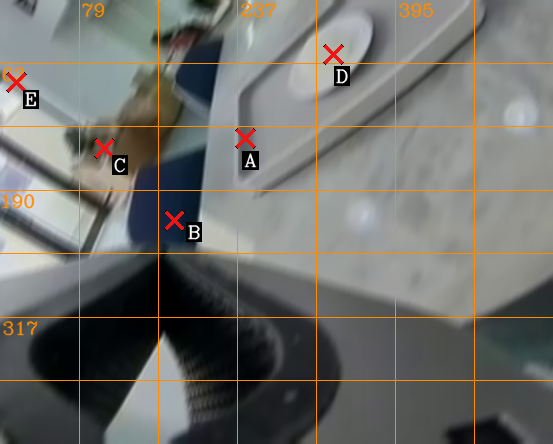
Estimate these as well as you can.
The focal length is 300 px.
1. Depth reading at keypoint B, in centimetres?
Keypoint B sits 56 cm from the camera.
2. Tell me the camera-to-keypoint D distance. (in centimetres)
In camera coordinates, keypoint D has a depth of 42 cm.
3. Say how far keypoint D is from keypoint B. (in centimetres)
The real-world distance between keypoint D and keypoint B is approximately 40 cm.
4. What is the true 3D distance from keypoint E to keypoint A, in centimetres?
Measured in 3D, the distance from keypoint E to keypoint A is 433 cm.
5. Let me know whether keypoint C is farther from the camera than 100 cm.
Yep
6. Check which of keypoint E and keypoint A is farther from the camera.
Comparing keypoint A and keypoint E, the more distant object is keypoint E.
